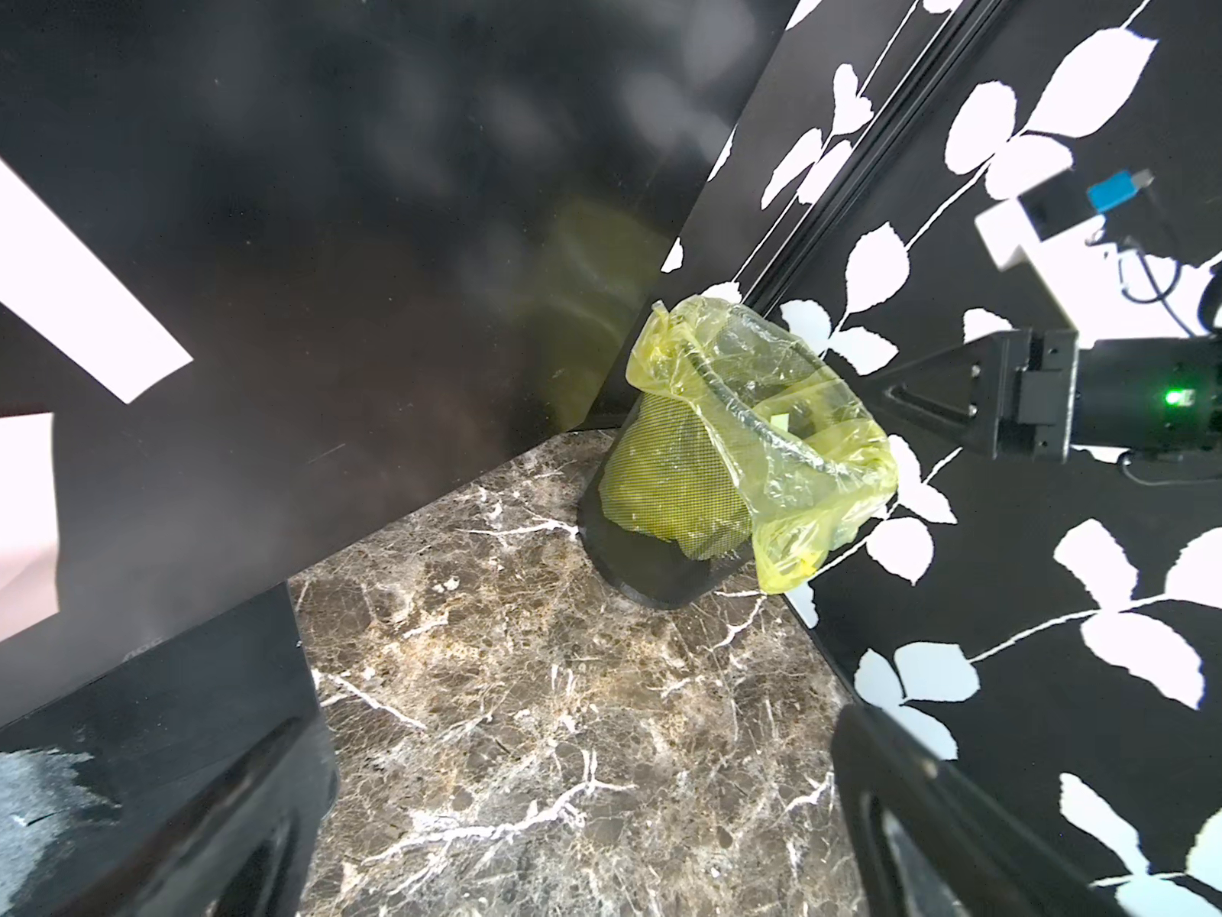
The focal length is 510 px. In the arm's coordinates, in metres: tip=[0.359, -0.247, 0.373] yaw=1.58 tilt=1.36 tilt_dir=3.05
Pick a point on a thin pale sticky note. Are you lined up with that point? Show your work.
Thin pale sticky note: pixel (10, 237)
Spot straight below the gripper: below the picture
Gap right in the picture ≈ -0.131 m
Gap up in the picture ≈ 0.067 m
Picture right, in the arm's axes = (cos(yaw), sin(yaw)) = (cos(1.58), sin(1.58)) = (-0.009, 1.000)
Picture up, in the arm's axes = (-sin(yaw), cos(yaw)) = (-1.000, -0.009)
Move = gap right * picture right + gap up * picture up = -0.131 * (-0.009, 1.000) + 0.067 * (-1.000, -0.009) = (-0.066, -0.132) m
Target = tip + move = (0.359, -0.247) + (-0.066, -0.132) = (0.293, -0.379) m
Length of the move = sqrt((-0.066)^2 + (-0.132)^2) = 0.148 m
Lined up (within 0.02 m)? 0.148 >= 0.02, so no
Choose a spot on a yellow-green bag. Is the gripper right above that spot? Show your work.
Yellow-green bag: pixel (753, 450)
Spot straight below the gripper: below the picture
Gap right in the picture ≈ 0.212 m
Gap up in the picture ≈ 0.281 m
Picture right, in the arm's axes = (cos(yaw), sin(yaw)) = (cos(1.58), sin(1.58)) = (-0.009, 1.000)
Picture up, in the arm's axes = (-sin(yaw), cos(yaw)) = (-1.000, -0.009)
Move = gap right * picture right + gap up * picture up = 0.212 * (-0.009, 1.000) + 0.281 * (-1.000, -0.009) = (-0.283, 0.209) m
Target = tip + move = (0.359, -0.247) + (-0.283, 0.209) = (0.076, -0.038) m
Length of the move = sqrt((-0.283)^2 + 0.209^2) = 0.352 m
Lined up (within 0.02 m)? 0.352 >= 0.02, so no
